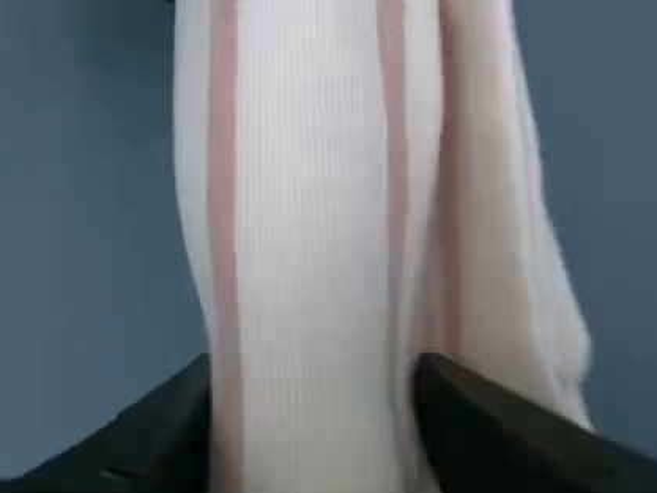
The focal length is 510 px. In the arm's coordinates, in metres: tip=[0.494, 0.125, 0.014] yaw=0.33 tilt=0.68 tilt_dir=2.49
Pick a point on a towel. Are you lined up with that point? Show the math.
Towel: at (322, 237)
Going straight down, the gripper lands at: (327, 372)
Offset right in the image ≈ 0.007 m
Offset up in the image ≈ 0.023 m
Image right, in the arm's axes = (cos(yaw), sin(yaw)) = (cos(0.33), sin(0.33)) = (0.946, 0.324)
Image up, in the arm's axes = (-sin(yaw), cos(yaw)) = (-0.324, 0.946)
Move = offset right × image right + offset up × image up = 0.007 × (0.946, 0.324) + 0.023 × (-0.324, 0.946) = (-0.001, 0.024) m
Goal = tip + move = (0.494, 0.125) + (-0.001, 0.024) = (0.493, 0.149) m
Length of the move = √((-0.001)² + 0.024²) = 0.024 m
Lined up (within 0.02 m)? 0.024 ≥ 0.02, so no
